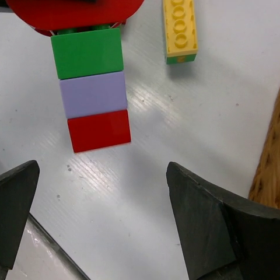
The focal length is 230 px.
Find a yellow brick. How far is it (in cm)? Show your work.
Pixel: (179, 29)
Edges: (164, 28), (195, 25)
Size in the image = sqrt((195 - 164)^2 + (28 - 25)^2) = 31 px
True size ≈ 3.2 cm
Distance from the camera = focal length * true size / size in the image = 230 * 3.2 / 31 = 23.7 cm
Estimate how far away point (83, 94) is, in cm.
11.0
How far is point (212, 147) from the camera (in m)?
0.27
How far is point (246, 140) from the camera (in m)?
0.26
